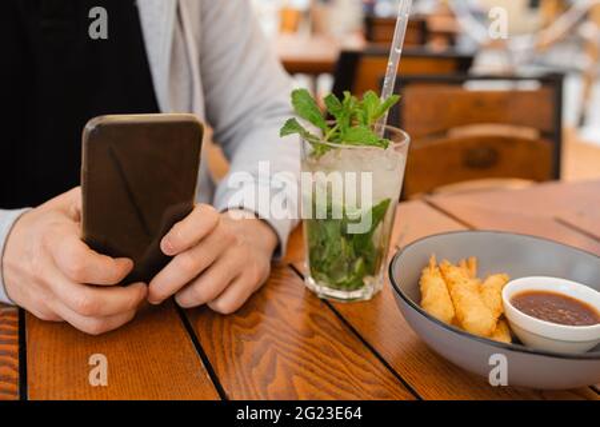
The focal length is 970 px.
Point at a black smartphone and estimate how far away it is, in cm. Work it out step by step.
Pixel: (138, 184)
Endpoints: (122, 283), (152, 115)
Span in the image = √((152 − 122)² + (283 − 115)²) = 171 px
Physical span ≈ 12.6 cm
Depth = focal length × physical span ÷ span in the image = 970 × 12.6 ÷ 171 = 71.5 cm
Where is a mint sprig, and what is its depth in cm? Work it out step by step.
Pixel: (343, 120)
Endpoints: (286, 122), (398, 100)
Span in the image = √((398 − 286)² + (122 − 100)²) = 114 px
Physical span ≈ 9.3 cm
Depth = focal length × physical span ÷ span in the image = 970 × 9.3 ÷ 114 = 79.1 cm
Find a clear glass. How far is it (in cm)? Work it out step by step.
Pixel: (350, 214)
Endpoints: (336, 299), (386, 127)
Span in the image = √((386 − 336)² + (299 − 127)²) = 179 px
Physical span ≈ 14.9 cm
Depth = focal length × physical span ÷ span in the image = 970 × 14.9 ÷ 179 = 80.7 cm
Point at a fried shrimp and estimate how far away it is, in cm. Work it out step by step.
Pixel: (436, 294)
Endpoints: (430, 258), (444, 322)
Span in the image = √((444 − 430)² + (322 − 258)²) = 66 px
Physical span ≈ 5.1 cm
Depth = focal length × physical span ÷ span in the image = 970 × 5.1 ÷ 66 = 75.0 cm
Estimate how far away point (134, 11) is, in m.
1.05
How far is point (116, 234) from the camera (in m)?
0.74
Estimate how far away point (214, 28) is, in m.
1.14
